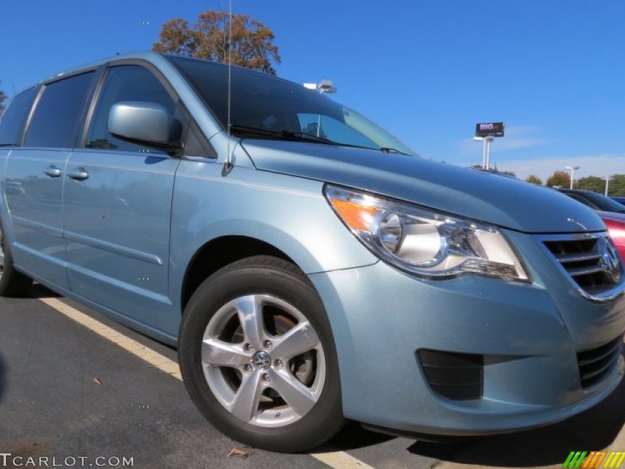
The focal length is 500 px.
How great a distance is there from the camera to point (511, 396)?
1.73 m

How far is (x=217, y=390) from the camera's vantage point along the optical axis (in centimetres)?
220

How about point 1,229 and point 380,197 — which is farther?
point 1,229

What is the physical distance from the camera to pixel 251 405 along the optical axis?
2.10 m

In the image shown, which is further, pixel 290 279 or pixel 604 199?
pixel 604 199

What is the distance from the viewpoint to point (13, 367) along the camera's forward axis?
294cm

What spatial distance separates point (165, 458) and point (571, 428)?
1998 mm

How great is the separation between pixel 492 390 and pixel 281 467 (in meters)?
0.90

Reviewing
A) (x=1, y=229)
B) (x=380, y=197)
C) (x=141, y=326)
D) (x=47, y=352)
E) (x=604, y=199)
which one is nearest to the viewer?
(x=380, y=197)

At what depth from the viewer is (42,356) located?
10.2ft

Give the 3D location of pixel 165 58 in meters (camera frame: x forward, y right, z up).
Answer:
(2.86, -0.85, 1.01)

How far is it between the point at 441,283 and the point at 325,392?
2.03 ft

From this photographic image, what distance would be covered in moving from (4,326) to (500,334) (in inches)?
140

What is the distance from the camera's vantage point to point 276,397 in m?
2.19

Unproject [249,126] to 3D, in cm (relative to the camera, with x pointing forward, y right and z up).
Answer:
(258, -33, 56)

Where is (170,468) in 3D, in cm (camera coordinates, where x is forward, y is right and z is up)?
(199, -57, -94)

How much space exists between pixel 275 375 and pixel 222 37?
3104 millimetres

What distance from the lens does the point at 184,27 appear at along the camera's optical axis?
67.0 ft

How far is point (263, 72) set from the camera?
3.46 m

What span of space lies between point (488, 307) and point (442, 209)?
0.39 meters

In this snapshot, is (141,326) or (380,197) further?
(141,326)

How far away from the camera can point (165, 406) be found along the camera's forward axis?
252 cm

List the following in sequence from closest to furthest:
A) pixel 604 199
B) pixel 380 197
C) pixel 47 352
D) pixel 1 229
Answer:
pixel 380 197 → pixel 47 352 → pixel 1 229 → pixel 604 199
